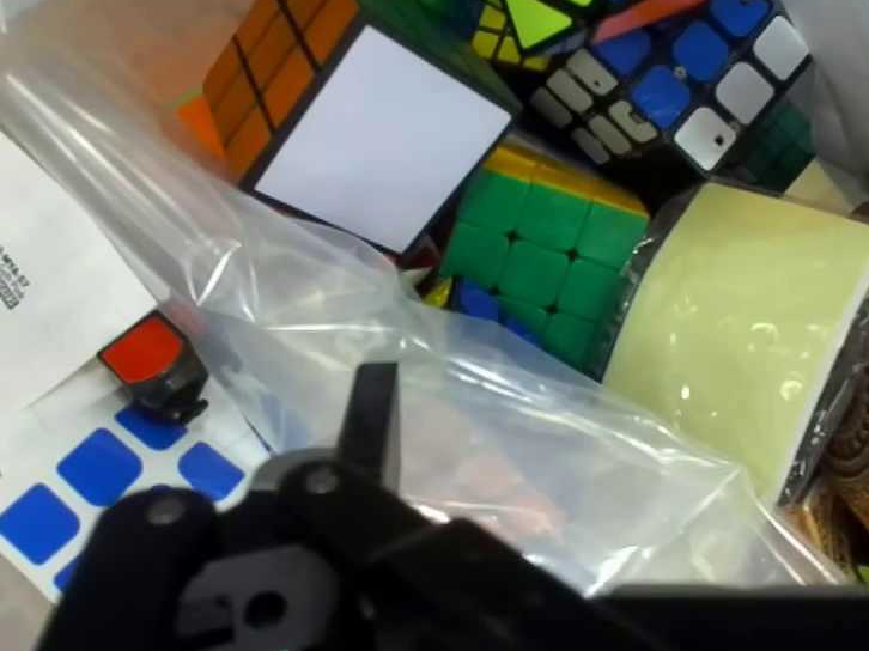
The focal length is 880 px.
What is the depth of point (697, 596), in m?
0.097
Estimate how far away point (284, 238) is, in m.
0.202
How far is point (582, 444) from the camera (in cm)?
22.0
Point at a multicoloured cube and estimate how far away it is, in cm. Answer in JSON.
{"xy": [364, 109], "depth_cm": 21.7}
